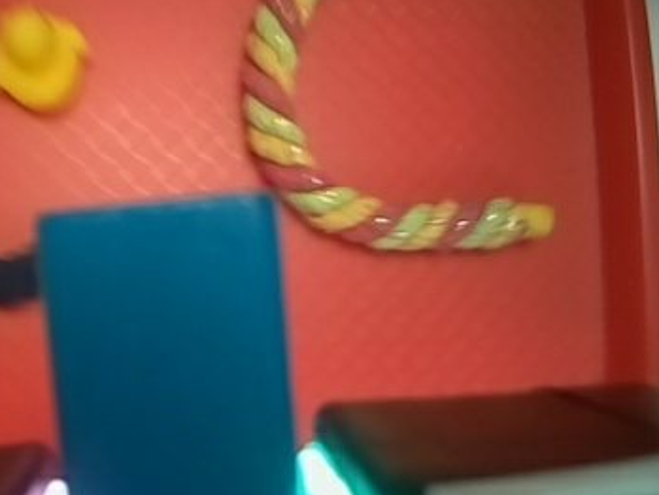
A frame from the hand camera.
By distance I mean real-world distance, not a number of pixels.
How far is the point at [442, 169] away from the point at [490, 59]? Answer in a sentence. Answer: The segment joining the point at [442, 169] and the point at [490, 59] has a length of 4.8 centimeters.
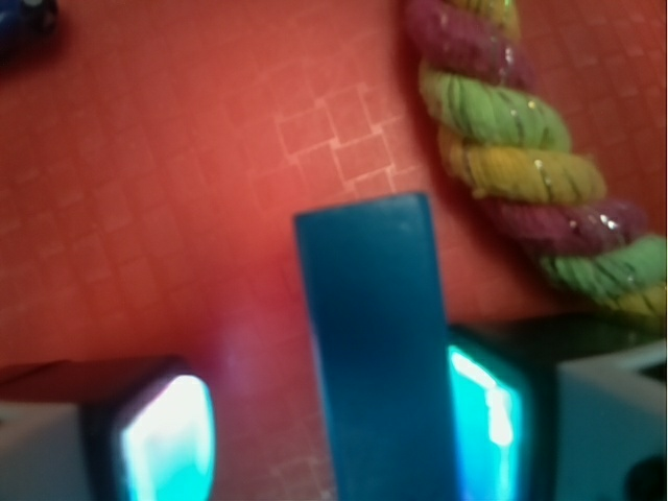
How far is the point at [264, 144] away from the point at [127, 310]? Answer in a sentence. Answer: The segment joining the point at [264, 144] and the point at [127, 310] has a length of 4.2 centimeters.
